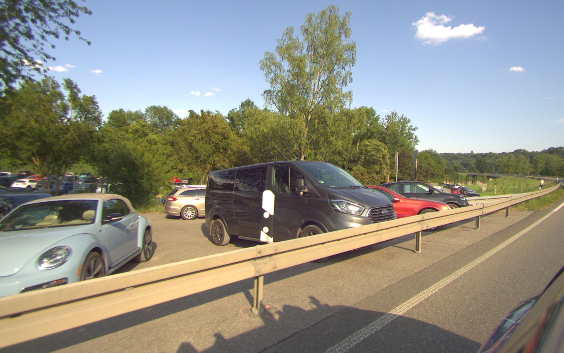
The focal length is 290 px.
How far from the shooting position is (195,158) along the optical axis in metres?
28.4

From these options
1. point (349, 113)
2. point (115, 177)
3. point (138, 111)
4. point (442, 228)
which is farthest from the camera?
point (138, 111)

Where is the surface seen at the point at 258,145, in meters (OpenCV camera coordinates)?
(-2.08, -2.81, 30.80)

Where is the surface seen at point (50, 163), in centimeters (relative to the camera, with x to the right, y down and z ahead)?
(-1931, -74, 2479)

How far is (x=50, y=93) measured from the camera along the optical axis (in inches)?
931

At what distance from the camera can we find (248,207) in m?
6.87

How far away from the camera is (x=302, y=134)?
71.6ft

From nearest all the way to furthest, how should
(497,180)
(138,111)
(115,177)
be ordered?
(115,177), (497,180), (138,111)

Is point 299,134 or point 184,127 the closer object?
point 299,134

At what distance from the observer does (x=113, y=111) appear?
65829mm

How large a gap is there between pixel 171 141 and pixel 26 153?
11.4 metres

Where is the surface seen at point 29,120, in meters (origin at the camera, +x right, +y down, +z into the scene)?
(-21.89, -4.43, 25.65)

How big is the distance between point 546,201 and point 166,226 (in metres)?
19.0

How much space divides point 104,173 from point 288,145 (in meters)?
12.5

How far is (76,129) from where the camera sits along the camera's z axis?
82.6 feet

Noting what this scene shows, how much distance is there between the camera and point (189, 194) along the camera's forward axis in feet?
42.4

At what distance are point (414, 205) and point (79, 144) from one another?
2761 centimetres

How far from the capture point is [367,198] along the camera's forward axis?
205 inches

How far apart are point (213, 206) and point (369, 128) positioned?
64726mm

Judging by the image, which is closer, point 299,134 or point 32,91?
point 299,134

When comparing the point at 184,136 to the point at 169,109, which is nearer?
the point at 184,136

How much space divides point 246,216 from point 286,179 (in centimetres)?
190

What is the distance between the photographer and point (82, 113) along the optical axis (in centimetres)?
2564
